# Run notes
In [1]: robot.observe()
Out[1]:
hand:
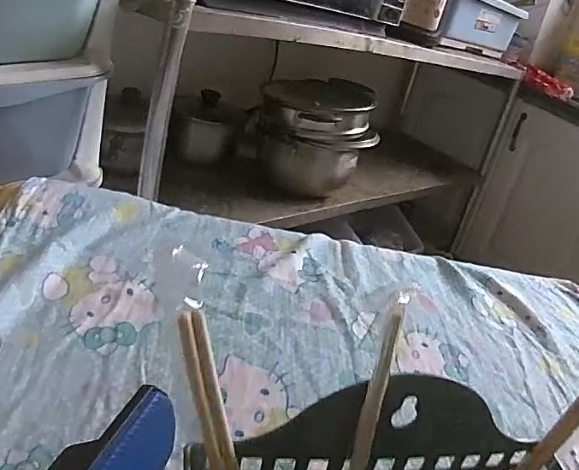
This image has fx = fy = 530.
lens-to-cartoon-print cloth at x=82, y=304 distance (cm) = 42.4
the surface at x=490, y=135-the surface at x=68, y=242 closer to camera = surface at x=68, y=242
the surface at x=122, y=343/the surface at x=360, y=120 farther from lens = surface at x=360, y=120
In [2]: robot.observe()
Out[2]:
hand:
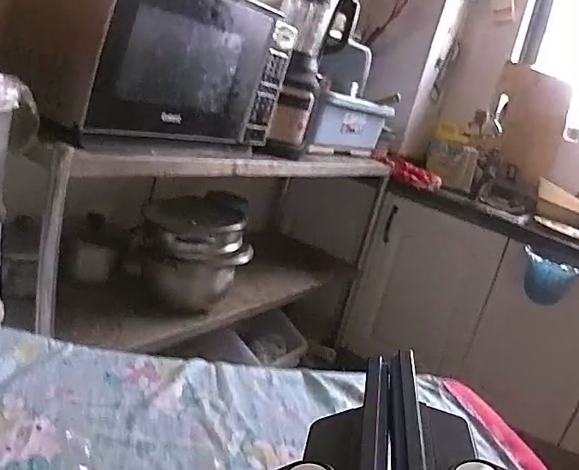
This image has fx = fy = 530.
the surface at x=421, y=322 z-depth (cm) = 166.3
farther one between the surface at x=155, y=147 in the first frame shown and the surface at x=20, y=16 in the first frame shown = surface at x=155, y=147 in the first frame shown
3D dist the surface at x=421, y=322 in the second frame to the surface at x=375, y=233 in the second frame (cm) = 32.8
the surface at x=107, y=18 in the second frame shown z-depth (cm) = 67.9
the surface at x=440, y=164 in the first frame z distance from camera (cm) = 151.8
